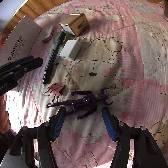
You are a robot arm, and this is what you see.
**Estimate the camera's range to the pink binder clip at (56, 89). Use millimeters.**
Maybe 149 millimeters.

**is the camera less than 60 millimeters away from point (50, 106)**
no

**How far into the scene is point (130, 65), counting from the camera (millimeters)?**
114 millimeters, roughly.

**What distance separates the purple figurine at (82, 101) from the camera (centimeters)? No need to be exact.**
11 centimeters from the camera.

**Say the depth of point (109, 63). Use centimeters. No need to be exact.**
I'd say 13 centimeters.

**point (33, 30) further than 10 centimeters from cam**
yes

